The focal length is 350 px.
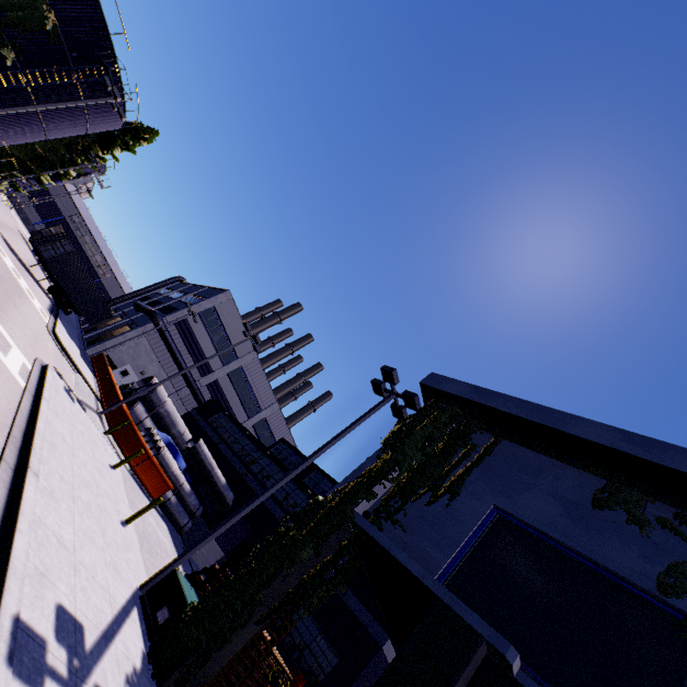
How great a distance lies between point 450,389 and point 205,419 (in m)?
29.9

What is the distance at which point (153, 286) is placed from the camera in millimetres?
56333

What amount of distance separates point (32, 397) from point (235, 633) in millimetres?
8996

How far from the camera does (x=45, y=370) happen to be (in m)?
13.5

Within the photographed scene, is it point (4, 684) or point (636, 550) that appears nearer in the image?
point (4, 684)

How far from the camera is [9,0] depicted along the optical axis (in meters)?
21.4

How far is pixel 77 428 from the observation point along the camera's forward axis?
12692 millimetres

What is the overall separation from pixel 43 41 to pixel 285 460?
34804 millimetres

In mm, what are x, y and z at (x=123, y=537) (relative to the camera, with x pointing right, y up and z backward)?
(-6514, -5744, -10452)

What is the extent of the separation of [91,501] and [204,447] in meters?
13.3

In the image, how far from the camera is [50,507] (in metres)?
7.04

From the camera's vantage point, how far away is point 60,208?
217 ft

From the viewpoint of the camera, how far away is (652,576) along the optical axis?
263 inches

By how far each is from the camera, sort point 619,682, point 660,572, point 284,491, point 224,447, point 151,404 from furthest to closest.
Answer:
point 224,447, point 151,404, point 284,491, point 660,572, point 619,682

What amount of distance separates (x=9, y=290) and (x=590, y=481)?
962 inches

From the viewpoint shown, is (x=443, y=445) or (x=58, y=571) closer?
(x=58, y=571)

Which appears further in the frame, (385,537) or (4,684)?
(385,537)

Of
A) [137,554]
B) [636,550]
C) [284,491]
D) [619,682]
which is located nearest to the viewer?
[619,682]

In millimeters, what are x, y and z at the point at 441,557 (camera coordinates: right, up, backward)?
(2251, -4931, -8089)

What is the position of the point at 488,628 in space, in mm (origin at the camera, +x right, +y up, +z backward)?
(2594, -5110, -6286)

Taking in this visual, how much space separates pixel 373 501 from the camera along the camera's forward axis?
9887 mm

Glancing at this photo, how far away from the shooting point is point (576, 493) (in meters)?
8.52

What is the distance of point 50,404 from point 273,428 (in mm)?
37773
